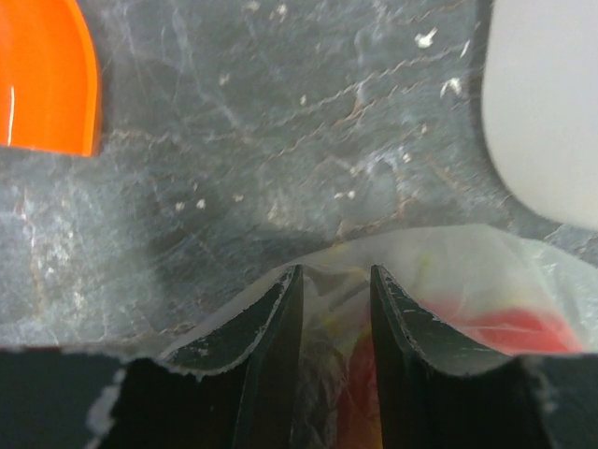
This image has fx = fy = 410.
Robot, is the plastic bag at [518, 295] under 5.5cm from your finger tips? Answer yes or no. No.
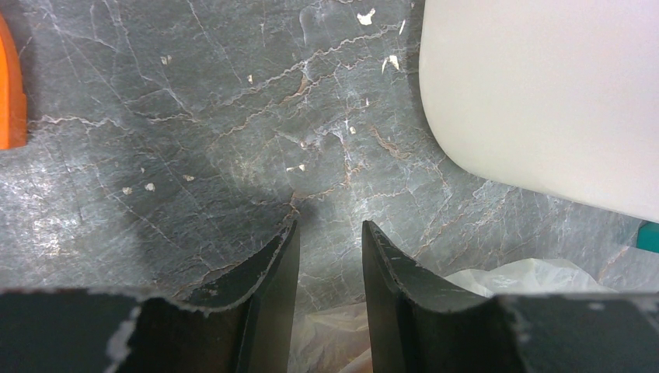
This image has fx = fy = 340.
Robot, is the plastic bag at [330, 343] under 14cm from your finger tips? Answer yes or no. Yes.
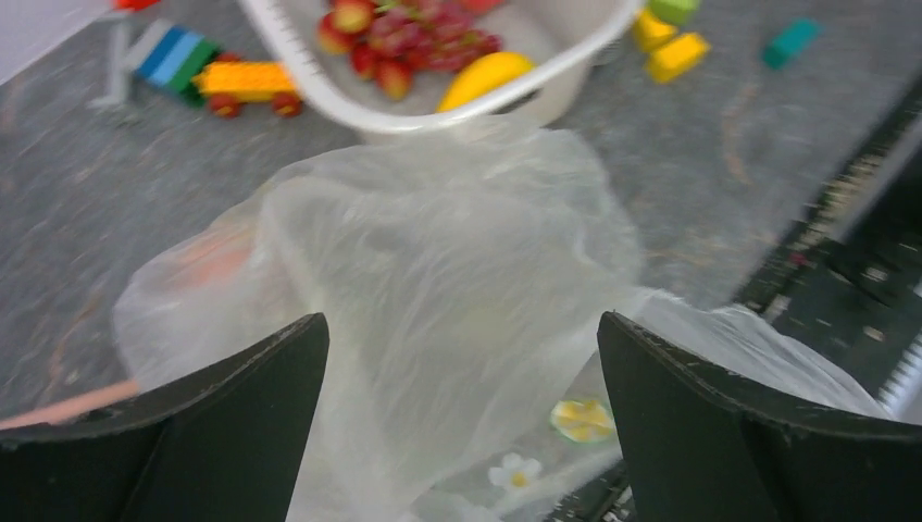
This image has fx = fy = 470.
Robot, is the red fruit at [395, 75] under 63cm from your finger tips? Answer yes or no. Yes.
